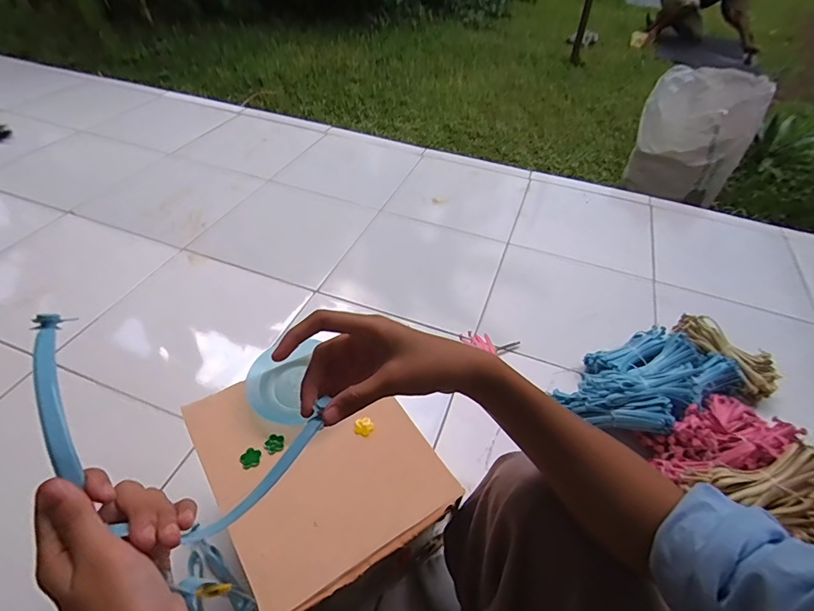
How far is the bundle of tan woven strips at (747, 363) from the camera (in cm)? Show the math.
Endpoints: (683, 314), (771, 395)
Physical size ≈ 26.1 cm
Size in the image = √((771 - 683)² + (395 - 314)²) = 120 px
Focal length ≈ 430 px
Depth = focal length × physical size / size in the image = 430 × 26.1 / 120 = 93.5 cm
